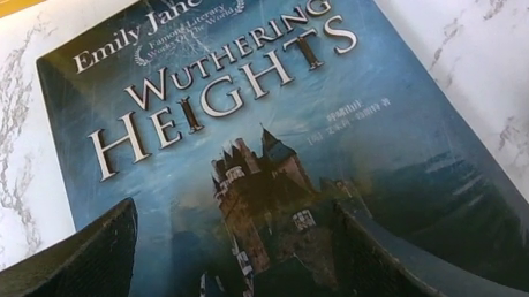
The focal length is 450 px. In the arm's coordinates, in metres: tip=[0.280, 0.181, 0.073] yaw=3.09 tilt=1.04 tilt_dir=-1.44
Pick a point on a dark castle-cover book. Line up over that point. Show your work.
Dark castle-cover book: pixel (254, 96)
Spot straight below the gripper: (241, 209)
Gap right in the image ≈ 0.003 m
Gap up in the image ≈ 0.043 m
Image right, in the arm's axes = (cos(yaw), sin(yaw)) = (cos(3.09), sin(3.09)) = (-0.999, 0.052)
Image up, in the arm's axes = (-sin(yaw), cos(yaw)) = (-0.052, -0.999)
Move = gap right × image right + gap up × image up = 0.003 × (-0.999, 0.052) + 0.043 × (-0.052, -0.999) = (-0.005, -0.043) m
Goal = tip + move = (0.280, 0.181) + (-0.005, -0.043) = (0.275, 0.138) m
Length of the move = √((-0.005)² + (-0.043)²) = 0.043 m
Already lined up (within 0.02 m)? 0.043 ≥ 0.02, so no
